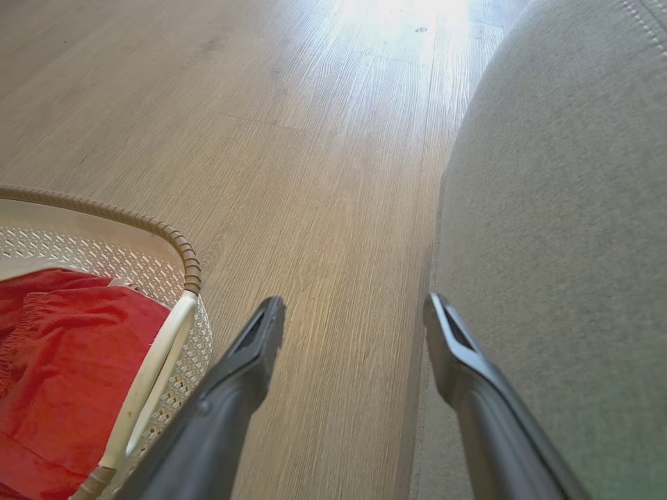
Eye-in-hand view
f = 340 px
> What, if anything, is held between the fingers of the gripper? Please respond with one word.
Nothing
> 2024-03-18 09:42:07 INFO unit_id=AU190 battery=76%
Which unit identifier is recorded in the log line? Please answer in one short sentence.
The recorded unit identifier is AU190.
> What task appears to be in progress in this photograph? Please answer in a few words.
Apparently handling laundry
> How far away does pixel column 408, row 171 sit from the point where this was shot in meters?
about 0.56 m
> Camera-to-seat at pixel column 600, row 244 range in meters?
about 0.11 m
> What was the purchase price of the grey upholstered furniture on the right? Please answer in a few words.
The photograph cannot show that.
